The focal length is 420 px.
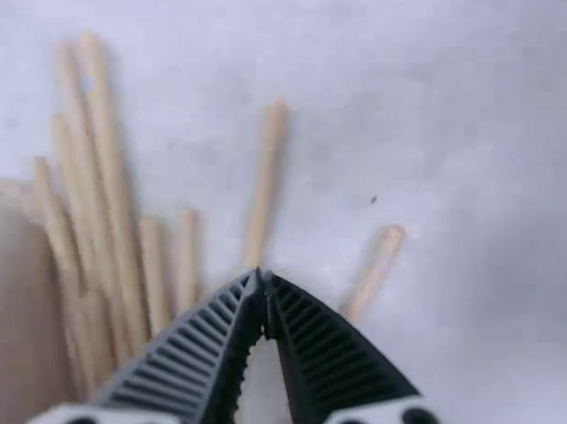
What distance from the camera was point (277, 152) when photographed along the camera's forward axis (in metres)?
0.12

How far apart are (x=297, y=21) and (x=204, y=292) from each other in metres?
0.09

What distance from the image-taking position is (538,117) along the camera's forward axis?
11.3 cm

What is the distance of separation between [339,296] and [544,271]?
6.4cm

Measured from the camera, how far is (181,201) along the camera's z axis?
12.9 cm

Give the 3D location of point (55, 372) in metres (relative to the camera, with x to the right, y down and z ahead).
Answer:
(-0.071, 0.050, 0.130)

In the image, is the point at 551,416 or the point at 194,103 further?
the point at 551,416

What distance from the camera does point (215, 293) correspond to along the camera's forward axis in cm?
11.4

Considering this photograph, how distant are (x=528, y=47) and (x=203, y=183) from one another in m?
0.10

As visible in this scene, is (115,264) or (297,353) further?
(115,264)

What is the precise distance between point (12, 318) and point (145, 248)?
0.04 meters

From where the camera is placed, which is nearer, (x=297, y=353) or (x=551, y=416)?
(x=297, y=353)

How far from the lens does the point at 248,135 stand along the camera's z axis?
0.12 m

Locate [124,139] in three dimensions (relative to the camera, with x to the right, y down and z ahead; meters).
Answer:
(-0.046, -0.021, 0.122)

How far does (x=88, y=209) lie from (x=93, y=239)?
1.0cm

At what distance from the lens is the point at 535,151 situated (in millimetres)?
117

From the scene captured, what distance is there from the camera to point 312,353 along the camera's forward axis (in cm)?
9.6

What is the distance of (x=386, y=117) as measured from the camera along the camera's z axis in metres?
0.12

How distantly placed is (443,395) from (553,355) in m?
0.04

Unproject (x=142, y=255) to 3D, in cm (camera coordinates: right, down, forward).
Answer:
(-4.5, 1.4, 13.5)

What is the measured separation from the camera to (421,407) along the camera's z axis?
0.08 meters
